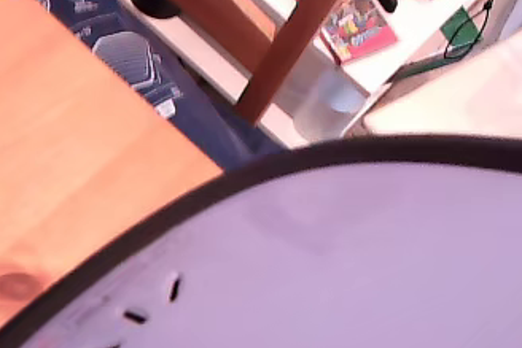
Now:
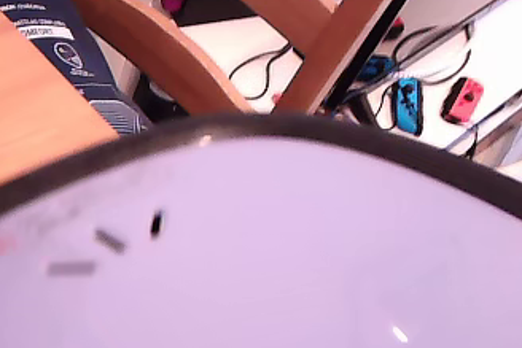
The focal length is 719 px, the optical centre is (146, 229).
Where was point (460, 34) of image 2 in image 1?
out of view
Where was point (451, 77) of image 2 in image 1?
out of view
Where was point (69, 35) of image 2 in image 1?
out of view
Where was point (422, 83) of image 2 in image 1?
out of view
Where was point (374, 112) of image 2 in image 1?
out of view
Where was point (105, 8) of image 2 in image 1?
out of view
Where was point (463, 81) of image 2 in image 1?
out of view
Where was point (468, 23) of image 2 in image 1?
out of view
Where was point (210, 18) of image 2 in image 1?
out of view
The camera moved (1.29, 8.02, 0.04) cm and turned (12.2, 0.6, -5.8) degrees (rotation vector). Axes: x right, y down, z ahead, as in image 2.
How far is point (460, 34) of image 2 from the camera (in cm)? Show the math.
Match in image 1: out of view, so can't triangulate
Estimated depth: about 130.0 cm
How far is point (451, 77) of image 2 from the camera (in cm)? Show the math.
Match in image 1: out of view, so can't triangulate
Estimated depth: about 122.6 cm
